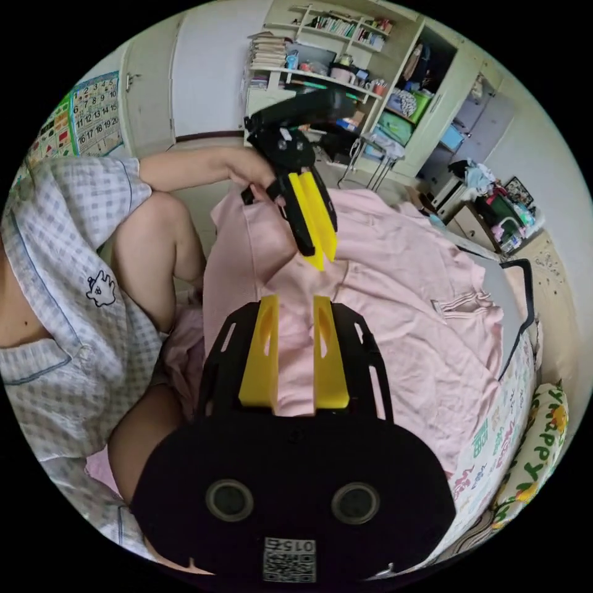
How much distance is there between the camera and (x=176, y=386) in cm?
41.5

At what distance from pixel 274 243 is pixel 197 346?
42.2cm

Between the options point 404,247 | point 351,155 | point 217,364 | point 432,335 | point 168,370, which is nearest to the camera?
point 217,364

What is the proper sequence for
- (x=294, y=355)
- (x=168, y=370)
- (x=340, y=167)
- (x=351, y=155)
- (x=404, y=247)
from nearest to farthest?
1. (x=294, y=355)
2. (x=404, y=247)
3. (x=168, y=370)
4. (x=351, y=155)
5. (x=340, y=167)

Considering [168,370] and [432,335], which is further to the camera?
[168,370]

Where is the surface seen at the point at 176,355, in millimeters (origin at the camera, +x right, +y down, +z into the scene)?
(-370, 170, 442)

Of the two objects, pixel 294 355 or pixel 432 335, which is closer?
pixel 294 355

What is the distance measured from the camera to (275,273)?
0.224m

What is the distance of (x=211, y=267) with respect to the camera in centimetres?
22.7

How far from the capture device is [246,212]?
0.254 meters

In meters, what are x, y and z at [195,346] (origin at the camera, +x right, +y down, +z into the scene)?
(-0.314, 0.142, 0.470)

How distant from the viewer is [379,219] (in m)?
0.346

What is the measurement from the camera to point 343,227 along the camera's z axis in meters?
0.290

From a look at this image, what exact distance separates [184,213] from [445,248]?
27.81 inches

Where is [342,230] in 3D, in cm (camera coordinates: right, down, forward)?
(7.9, -12.2, 28.6)

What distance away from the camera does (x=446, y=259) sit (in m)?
0.368

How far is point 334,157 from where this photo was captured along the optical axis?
4.770 feet

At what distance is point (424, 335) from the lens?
0.801 ft

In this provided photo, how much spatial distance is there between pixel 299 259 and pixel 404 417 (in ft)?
0.889

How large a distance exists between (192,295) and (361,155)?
85.48 inches

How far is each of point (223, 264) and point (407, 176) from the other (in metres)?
2.683

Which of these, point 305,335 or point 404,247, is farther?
point 404,247

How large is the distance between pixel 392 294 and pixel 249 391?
27.3 cm
